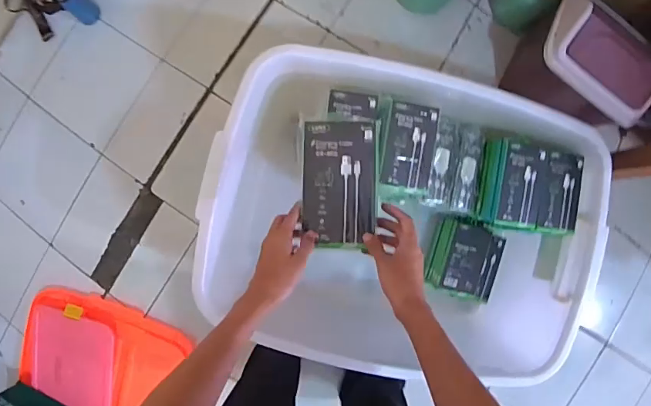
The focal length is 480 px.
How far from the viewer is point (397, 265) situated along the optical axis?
0.52m

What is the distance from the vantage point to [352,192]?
573mm

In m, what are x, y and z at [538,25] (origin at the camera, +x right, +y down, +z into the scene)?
(0.551, -0.431, 1.056)

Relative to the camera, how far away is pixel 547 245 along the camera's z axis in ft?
3.06

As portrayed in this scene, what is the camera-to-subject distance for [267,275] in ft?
1.72

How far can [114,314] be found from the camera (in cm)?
108.2

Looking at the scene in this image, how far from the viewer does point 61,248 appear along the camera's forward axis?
1116 millimetres

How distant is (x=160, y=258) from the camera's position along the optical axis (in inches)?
44.72

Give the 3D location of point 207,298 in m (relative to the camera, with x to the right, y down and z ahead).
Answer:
(-0.194, 0.165, 0.770)

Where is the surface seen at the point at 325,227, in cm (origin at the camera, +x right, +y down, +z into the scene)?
(0.0, 3.0, 57.7)

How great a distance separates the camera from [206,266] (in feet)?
2.49

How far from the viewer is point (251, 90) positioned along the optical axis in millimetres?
752
